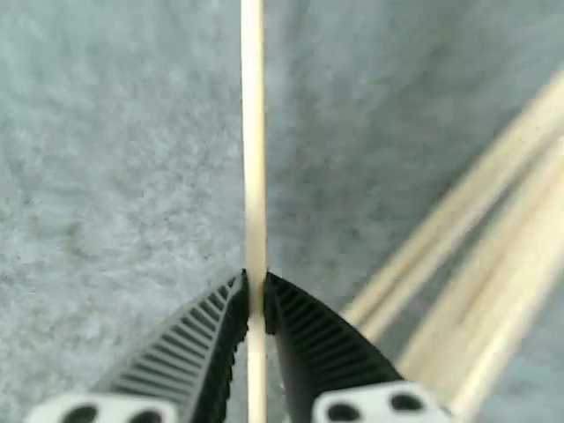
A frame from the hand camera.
the camera and the surface at <539, 108> more than 350 millimeters apart? Reply YES or NO. -> NO
Which is closer: the surface at <227, 211>, the surface at <244, 306>? -> The surface at <244, 306>
ok so the grey carpet near <106, 176> and the surface at <163, 337>, which one is further away from the camera in this shot -> The grey carpet near <106, 176>
